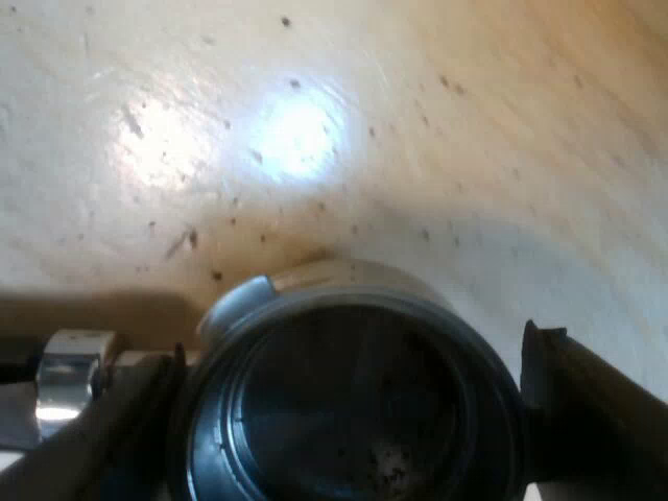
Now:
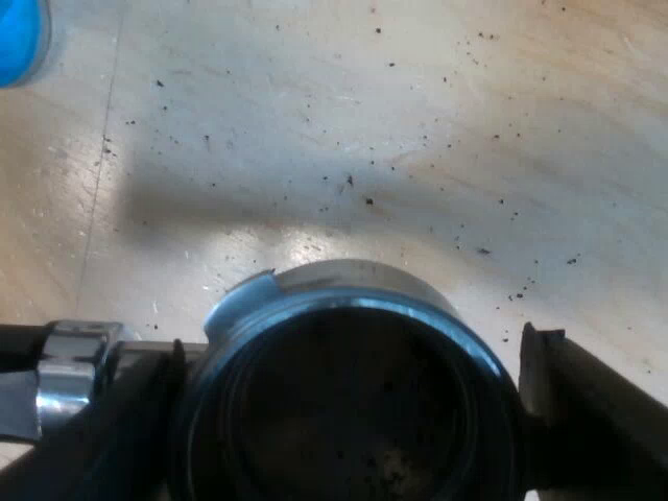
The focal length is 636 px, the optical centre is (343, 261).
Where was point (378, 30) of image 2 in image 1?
[282, 21]
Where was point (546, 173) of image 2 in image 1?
[479, 304]
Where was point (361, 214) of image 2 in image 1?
[199, 292]
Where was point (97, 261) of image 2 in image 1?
out of view
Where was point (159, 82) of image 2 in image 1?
out of view
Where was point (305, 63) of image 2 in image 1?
[150, 36]
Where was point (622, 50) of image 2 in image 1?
[634, 163]
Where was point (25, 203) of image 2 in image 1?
out of view
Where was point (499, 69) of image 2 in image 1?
[454, 139]
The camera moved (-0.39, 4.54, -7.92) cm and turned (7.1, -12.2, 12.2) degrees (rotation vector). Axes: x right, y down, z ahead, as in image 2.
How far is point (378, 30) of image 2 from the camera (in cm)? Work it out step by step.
In image 1: (282, 21)
Lens distortion: small
Corrected for the turn = (282, 21) rotated by (-7.1, 12.2, -12.2) degrees = (378, 111)
Shift in y = 111 - 30 = 81 px
Pixels from centre = 111 - 261 = -150 px
Depth = (focal length * move down - pixels from centre * move ahead) / shift = (636 * 4.54 - (-150) * (-7.92)) / 81 = (2887.44 - 1188) / 81 = 1699.44 / 81 = 21.0 cm
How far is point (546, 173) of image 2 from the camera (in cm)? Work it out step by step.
In image 1: (479, 304)
Lens distortion: small
Corrected for the turn = (479, 304) rotated by (-7.1, 12.2, -12.2) degrees = (648, 342)
Shift in y = 342 - 173 = 169 px
Pixels from centre = 342 - 261 = 81 px
Depth = (focal length * move down - pixels from centre * move ahead) / shift = (636 * 4.54 - 81 * (-7.92)) / 169 = (2887.44 - (-641.52)) / 169 = 3528.96 / 169 = 20.9 cm
